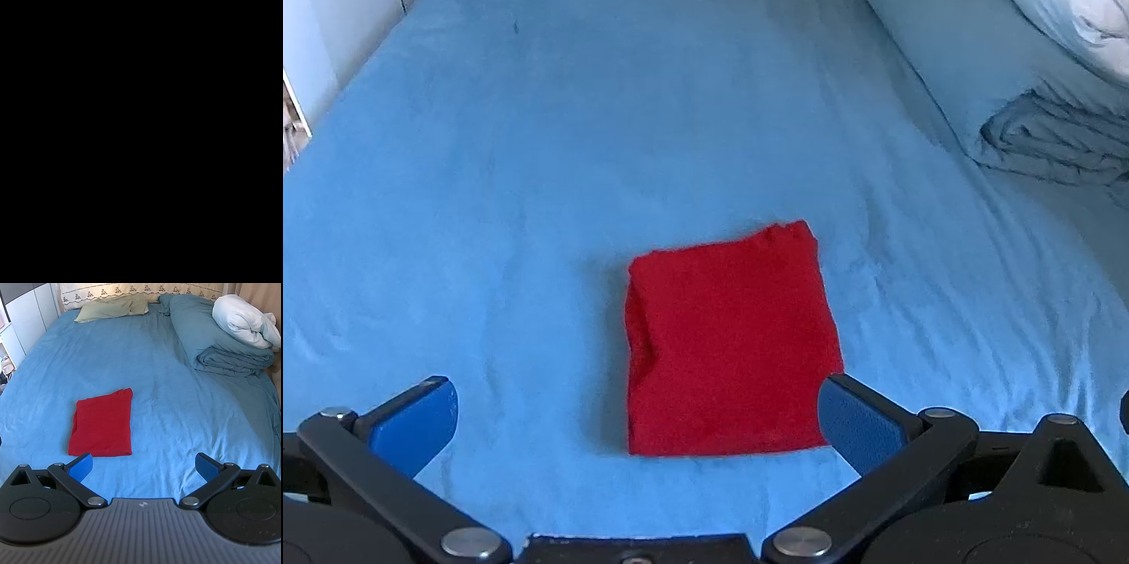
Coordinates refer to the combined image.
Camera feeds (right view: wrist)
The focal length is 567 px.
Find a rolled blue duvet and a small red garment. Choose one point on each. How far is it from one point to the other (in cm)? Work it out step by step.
Rolled blue duvet: at (1014, 62), depth: about 71.1 cm
Small red garment: at (727, 342), depth: about 58.9 cm
Difference in the image plane: about 62.3 cm
Depth difference = 71.1 - 58.9 = 12.2 cm
Straight-line distance = sqrt(difference in the image plane^2 + depth difference^2) = sqrt(62.3^2 + 12.2^2) = 63.5 cm
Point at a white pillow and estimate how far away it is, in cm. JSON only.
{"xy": [1096, 10], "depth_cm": 62.4}
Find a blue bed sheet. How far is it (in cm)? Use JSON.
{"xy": [567, 123], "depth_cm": 87.8}
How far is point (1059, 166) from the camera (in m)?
0.76
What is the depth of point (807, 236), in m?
0.67
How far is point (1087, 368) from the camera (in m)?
0.54
